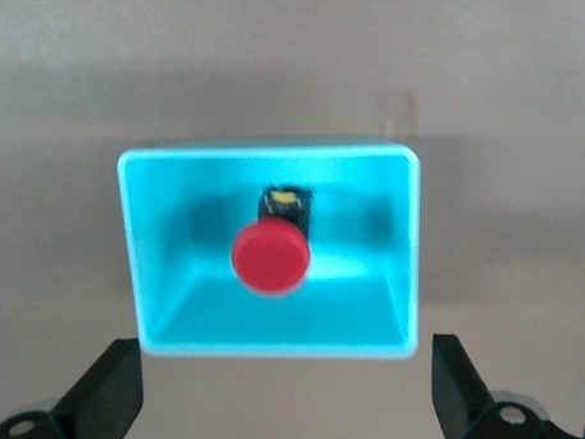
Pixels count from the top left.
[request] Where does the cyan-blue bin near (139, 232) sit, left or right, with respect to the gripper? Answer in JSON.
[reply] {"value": "left"}
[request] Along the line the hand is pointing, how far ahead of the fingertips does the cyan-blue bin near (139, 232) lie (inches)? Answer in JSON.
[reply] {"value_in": 3.4}
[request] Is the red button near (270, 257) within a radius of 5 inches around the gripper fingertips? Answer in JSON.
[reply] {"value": true}
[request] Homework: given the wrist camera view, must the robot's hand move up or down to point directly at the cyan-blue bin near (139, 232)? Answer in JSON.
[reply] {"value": "up"}
